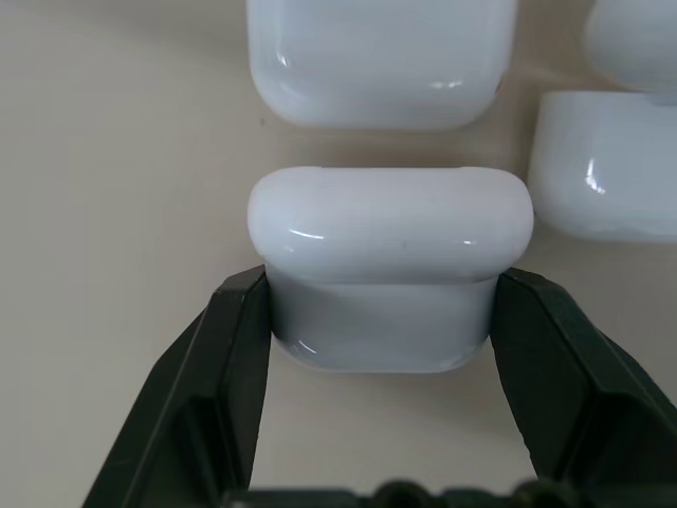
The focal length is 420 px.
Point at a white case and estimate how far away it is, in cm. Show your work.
Location: (389, 253)
Edge pixels: (266, 270), (505, 270)
Size in pixels = 505 - 266 = 239 px
Physical size ≈ 4.6 cm
Depth = focal length · physical size / size in pixels = 420 · 4.6 / 239 = 8.1 cm
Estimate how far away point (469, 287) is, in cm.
8.2
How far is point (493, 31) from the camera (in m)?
0.066
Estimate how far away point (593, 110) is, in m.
0.070
